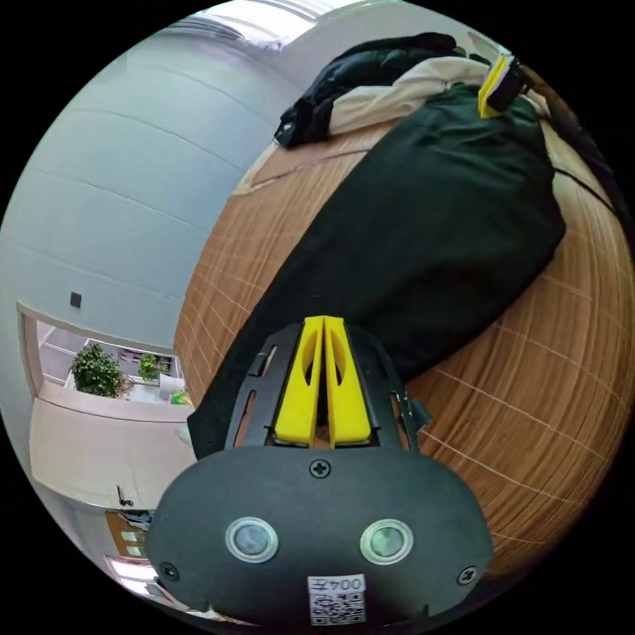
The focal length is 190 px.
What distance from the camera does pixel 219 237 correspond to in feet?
2.385

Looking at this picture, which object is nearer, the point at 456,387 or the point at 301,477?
the point at 301,477

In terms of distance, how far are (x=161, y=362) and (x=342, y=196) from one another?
4.335 m

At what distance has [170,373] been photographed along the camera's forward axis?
117.95 inches

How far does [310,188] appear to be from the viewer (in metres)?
0.375

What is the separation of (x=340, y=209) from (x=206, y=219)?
5.184 feet

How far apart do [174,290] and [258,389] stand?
1.740m

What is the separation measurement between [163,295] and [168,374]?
104.22 inches

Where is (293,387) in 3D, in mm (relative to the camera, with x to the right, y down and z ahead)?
(-12, 27, 77)

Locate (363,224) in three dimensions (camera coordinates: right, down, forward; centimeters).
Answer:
(5.2, -12.4, 21.1)

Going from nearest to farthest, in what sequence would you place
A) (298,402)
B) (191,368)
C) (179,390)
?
1. (298,402)
2. (191,368)
3. (179,390)

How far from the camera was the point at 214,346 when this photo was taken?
504mm

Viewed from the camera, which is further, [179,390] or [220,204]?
[179,390]

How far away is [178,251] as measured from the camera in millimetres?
1196

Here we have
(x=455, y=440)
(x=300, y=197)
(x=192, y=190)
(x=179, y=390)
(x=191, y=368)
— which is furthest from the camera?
(x=179, y=390)

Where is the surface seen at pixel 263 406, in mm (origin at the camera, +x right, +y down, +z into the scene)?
(-23, 33, 68)

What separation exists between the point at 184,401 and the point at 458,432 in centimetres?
313.0

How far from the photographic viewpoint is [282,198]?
449mm

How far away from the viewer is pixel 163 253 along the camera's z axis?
1.113m

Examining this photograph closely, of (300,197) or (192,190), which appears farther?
(192,190)

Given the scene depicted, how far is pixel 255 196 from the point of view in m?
0.617

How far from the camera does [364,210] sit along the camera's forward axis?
214 mm

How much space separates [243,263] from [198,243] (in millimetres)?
1229
